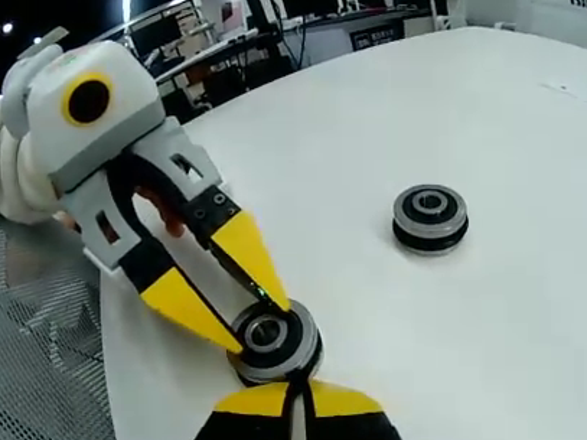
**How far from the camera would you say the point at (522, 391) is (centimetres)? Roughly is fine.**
8 cm.

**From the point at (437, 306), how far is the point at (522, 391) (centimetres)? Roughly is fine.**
6 cm.

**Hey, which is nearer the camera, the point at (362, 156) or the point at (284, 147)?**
The point at (362, 156).

